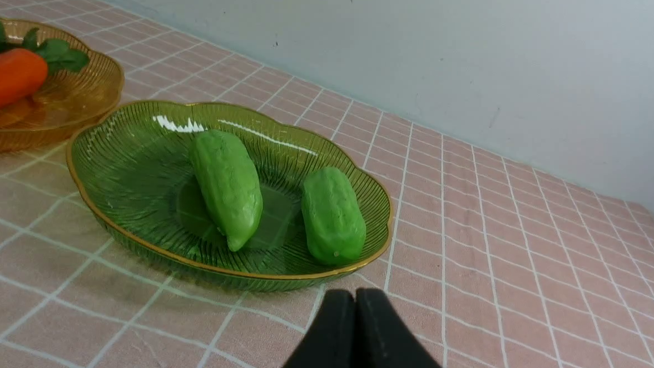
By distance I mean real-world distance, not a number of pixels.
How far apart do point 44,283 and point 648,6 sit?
0.731 metres

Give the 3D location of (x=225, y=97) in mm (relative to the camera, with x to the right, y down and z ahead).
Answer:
(-123, -105, 618)

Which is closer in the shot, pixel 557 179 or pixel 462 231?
pixel 462 231

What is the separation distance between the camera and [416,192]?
567 mm

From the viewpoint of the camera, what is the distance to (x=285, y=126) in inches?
19.64

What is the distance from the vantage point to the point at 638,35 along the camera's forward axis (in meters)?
0.663

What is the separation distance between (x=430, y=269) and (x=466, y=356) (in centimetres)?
9.4

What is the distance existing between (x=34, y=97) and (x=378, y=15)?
45.0 cm

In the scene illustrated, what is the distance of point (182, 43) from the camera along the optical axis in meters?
0.731

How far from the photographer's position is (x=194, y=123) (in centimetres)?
46.9

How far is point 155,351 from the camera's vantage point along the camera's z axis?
27.7 centimetres

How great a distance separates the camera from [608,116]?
71.9 centimetres

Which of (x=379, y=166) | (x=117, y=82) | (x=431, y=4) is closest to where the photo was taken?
(x=117, y=82)

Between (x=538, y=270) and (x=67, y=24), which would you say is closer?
(x=538, y=270)

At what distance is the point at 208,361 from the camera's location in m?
0.281

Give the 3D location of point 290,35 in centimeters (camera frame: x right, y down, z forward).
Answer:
(-5.4, -22.0, 75.9)

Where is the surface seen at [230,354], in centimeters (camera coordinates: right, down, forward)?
(-5.5, 9.8, 29.0)

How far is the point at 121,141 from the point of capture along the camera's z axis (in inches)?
16.28

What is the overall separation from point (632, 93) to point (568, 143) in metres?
0.105

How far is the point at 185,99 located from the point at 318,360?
1.743ft

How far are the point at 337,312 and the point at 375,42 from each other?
68.1 cm

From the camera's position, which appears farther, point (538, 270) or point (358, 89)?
point (358, 89)

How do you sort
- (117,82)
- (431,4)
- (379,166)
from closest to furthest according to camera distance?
(117,82) < (379,166) < (431,4)
